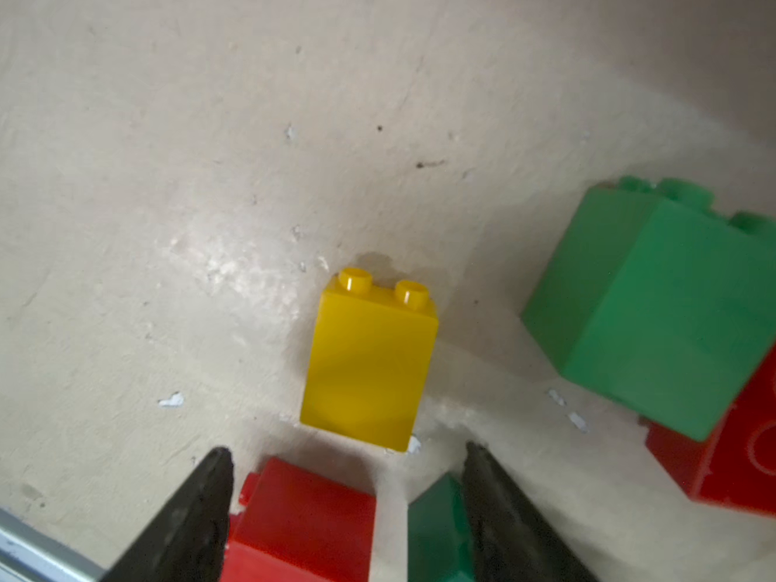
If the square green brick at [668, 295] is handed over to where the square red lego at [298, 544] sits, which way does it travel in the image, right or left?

Left.

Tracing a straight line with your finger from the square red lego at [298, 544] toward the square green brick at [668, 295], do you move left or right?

Right.

